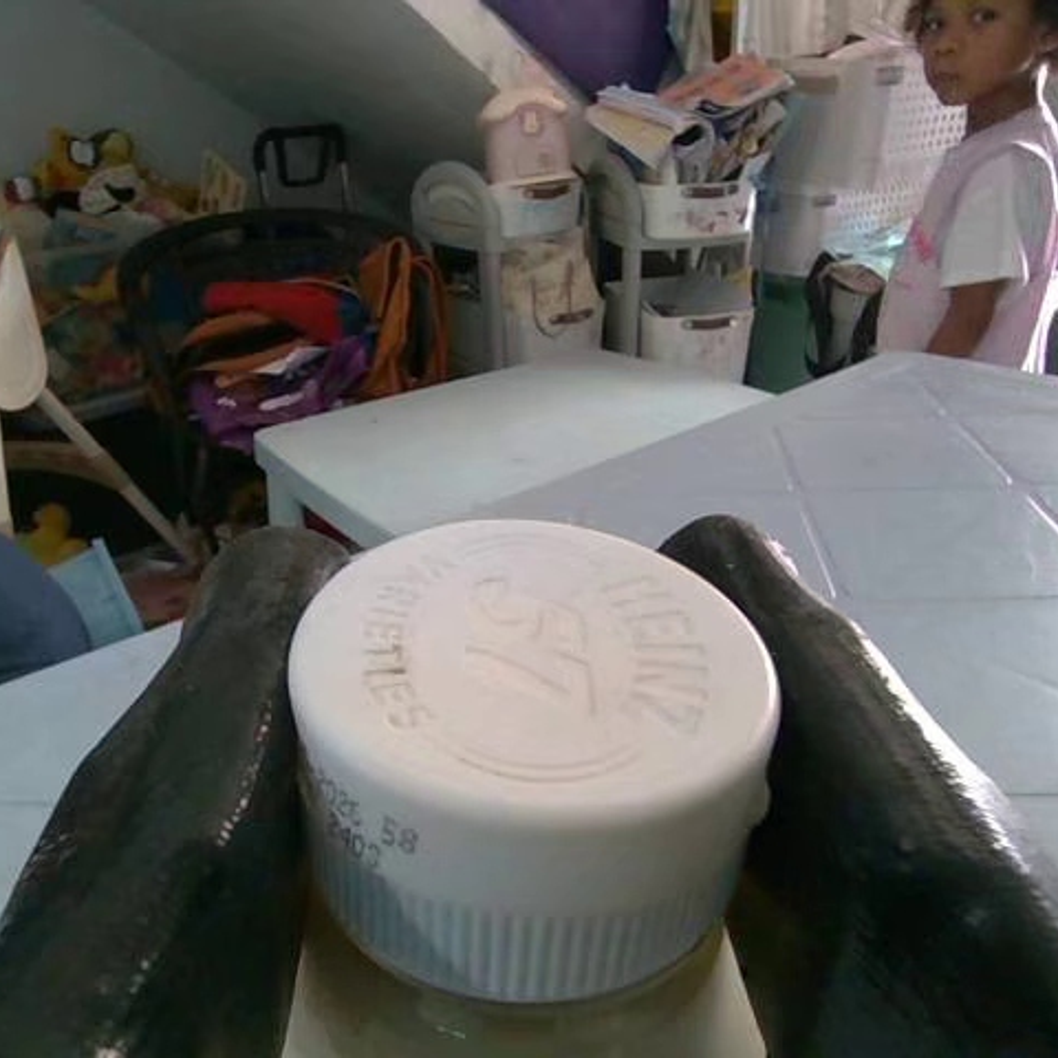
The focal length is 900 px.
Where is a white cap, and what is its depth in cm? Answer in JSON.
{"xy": [534, 706], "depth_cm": 6.2}
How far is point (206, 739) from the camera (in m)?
0.059
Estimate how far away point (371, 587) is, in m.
0.074
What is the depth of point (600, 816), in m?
0.055
